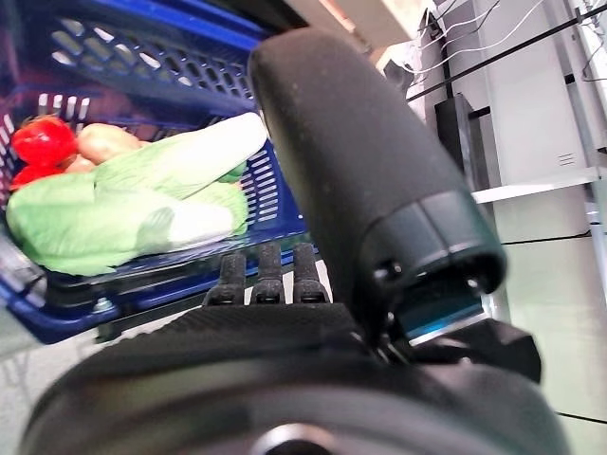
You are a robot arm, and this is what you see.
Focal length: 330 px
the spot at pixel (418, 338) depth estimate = 63 mm
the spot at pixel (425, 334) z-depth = 63 mm
